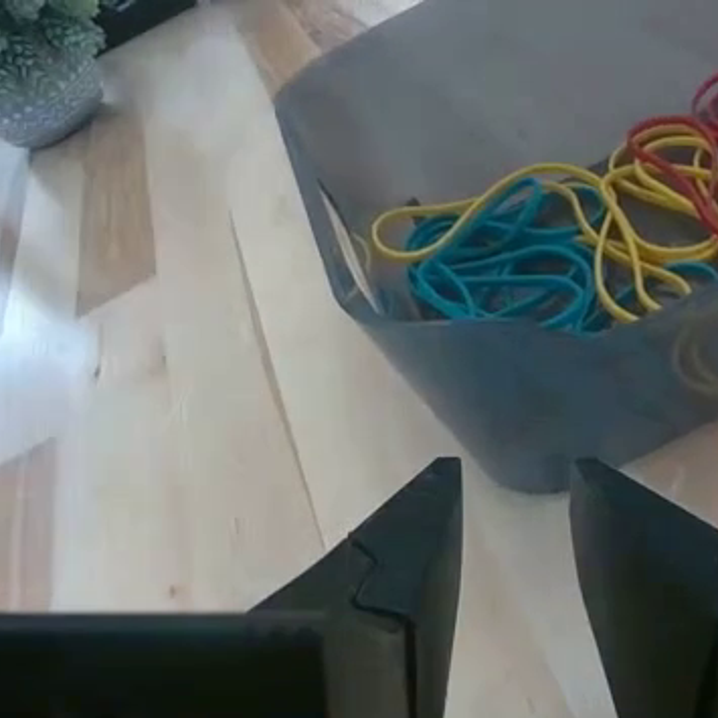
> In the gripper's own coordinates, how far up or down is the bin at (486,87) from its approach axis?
2.6 inches up
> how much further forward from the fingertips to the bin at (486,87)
5.4 inches
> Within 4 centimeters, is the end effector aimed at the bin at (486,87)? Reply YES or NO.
NO
